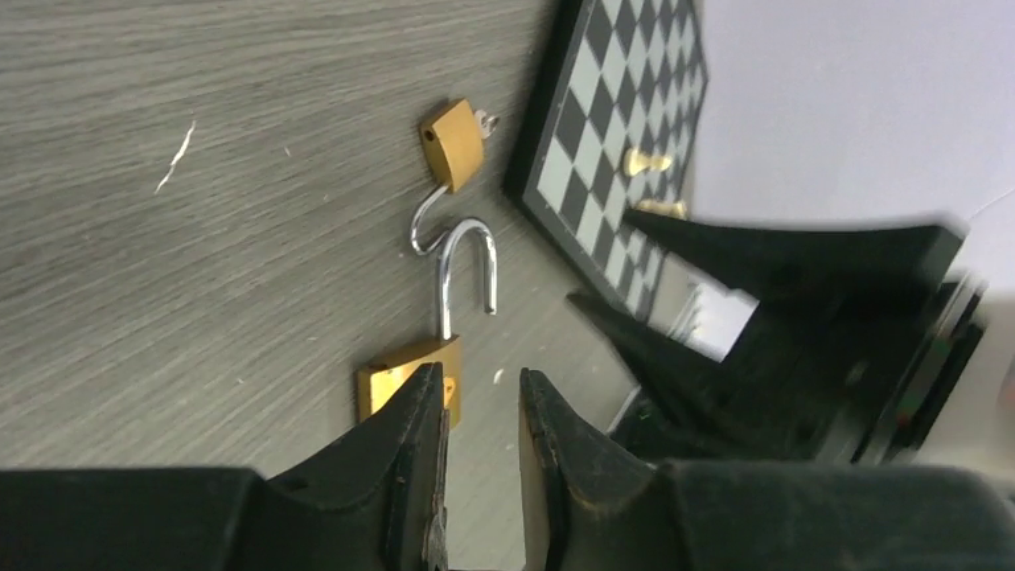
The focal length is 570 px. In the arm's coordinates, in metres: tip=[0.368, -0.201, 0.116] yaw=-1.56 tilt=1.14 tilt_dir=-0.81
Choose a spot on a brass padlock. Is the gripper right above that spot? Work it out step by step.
Brass padlock: pixel (457, 128)
Where the gripper would land: (234, 325)
Gap right in the image ~ 0.119 m
Gap up in the image ~ 0.077 m
Image right, in the arm's axes = (cos(yaw), sin(yaw)) = (cos(-1.56), sin(-1.56)) = (0.011, -1.000)
Image up, in the arm's axes = (-sin(yaw), cos(yaw)) = (1.000, 0.011)
Move = gap right * image right + gap up * image up = 0.119 * (0.011, -1.000) + 0.077 * (1.000, 0.011) = (0.078, -0.118) m
Goal = tip + move = (0.368, -0.201) + (0.078, -0.118) = (0.446, -0.319) m
Distance to move = sqrt(0.078**2 + (-0.118)**2) = 0.141 m
Lined up (within 0.02 m)? 0.141 >= 0.02, so no
